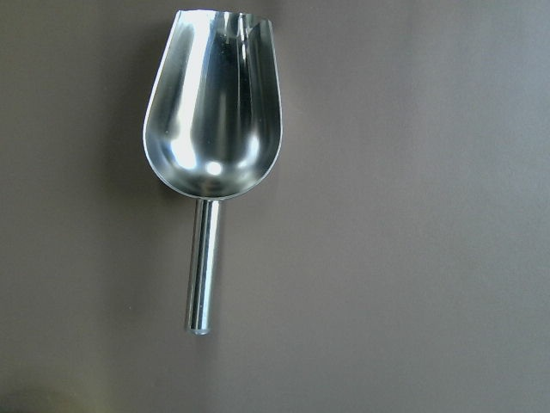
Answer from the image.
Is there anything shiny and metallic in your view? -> Yes, there is a shiny metal scoop.
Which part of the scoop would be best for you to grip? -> Its straight handle.
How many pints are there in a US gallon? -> Eight pints.
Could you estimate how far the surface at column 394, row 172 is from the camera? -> 32.2 cm
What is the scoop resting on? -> A plain grey-brown surface.
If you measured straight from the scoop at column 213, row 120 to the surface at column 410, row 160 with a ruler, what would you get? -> 15.9 cm
